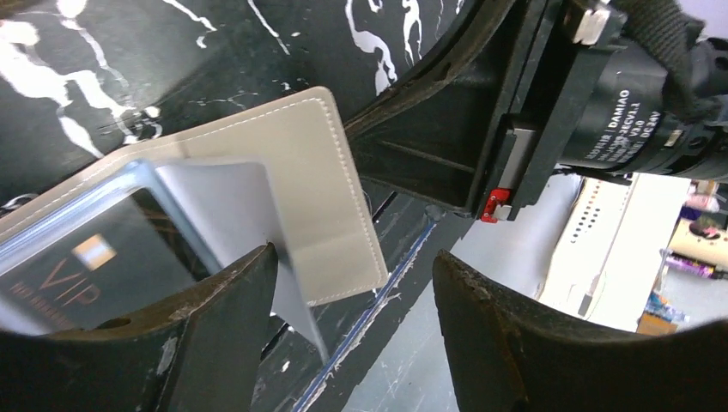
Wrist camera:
From the hand's current position, the dark VIP card at pixel (122,262) is to the left.
